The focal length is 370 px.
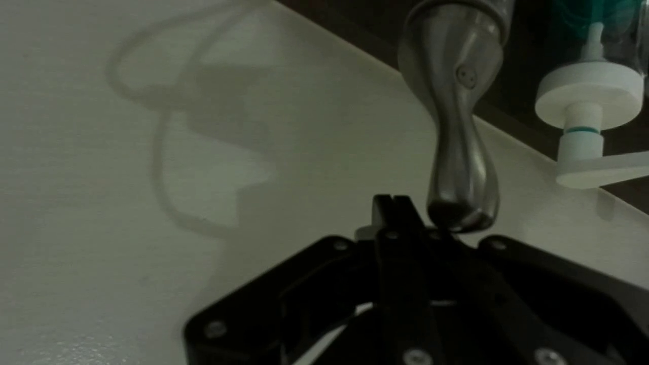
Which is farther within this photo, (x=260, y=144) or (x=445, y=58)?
(x=260, y=144)

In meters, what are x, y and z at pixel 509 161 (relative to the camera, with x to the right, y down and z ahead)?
(0.162, -0.020, 0.328)

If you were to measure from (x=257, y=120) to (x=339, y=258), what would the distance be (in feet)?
0.522

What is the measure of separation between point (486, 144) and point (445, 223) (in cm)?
21.2

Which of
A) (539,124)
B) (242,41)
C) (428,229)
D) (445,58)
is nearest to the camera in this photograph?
(428,229)

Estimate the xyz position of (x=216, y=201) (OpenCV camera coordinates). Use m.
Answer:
(-0.071, 0.011, 0.239)

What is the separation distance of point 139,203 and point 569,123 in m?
0.277

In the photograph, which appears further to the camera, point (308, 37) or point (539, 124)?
point (539, 124)

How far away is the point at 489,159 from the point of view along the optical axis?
0.468ft

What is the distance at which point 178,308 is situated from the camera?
22.7cm

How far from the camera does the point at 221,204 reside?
0.240m

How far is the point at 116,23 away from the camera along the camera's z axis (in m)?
0.226

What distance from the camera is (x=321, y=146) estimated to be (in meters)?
0.267

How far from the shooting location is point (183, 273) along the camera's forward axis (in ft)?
0.753

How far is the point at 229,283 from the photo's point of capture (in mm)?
239

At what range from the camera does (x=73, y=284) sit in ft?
0.686

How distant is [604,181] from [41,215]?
325 mm
